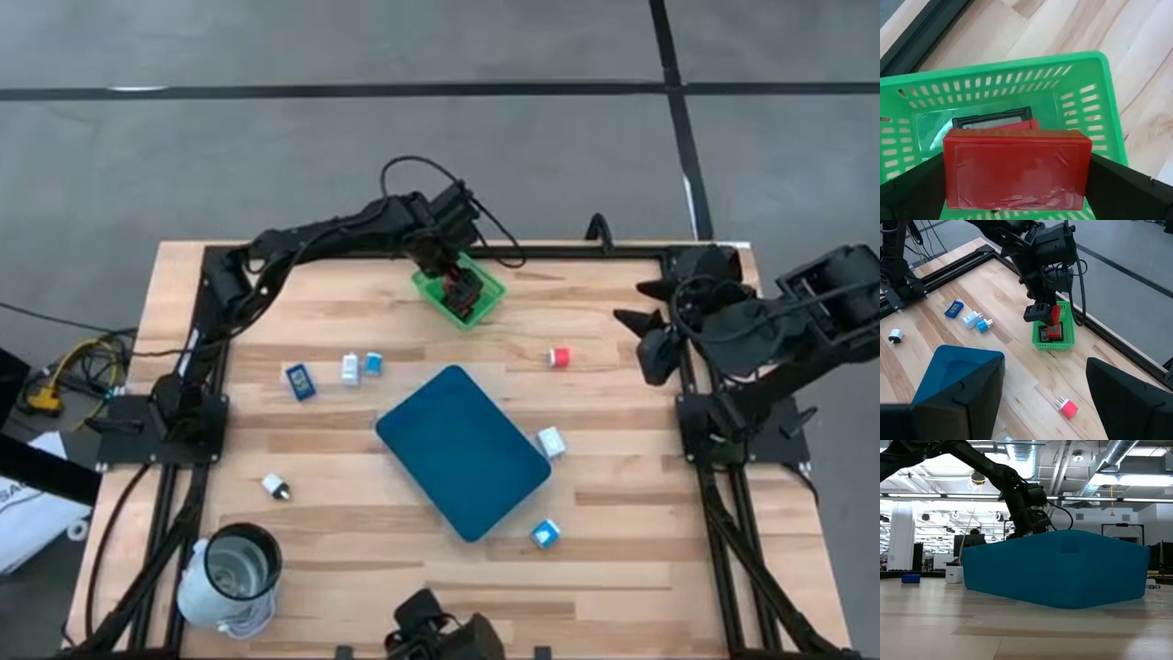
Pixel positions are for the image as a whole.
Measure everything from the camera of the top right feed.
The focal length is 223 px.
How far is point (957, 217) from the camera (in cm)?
16.9
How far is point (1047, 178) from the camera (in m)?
0.093
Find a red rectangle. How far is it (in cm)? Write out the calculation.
Position in the image: (1015, 168)
Edges: (945, 168), (1087, 170)
Size in the image = sqrt((1087 - 945)^2 + (170 - 168)^2) = 142 px
Real size: about 6.1 cm
Distance = focal length * real size / size in the image = 223 * 6.1 / 142 = 9.6 cm
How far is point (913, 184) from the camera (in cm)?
7.1
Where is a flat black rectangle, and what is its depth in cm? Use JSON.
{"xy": [991, 122], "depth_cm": 17.3}
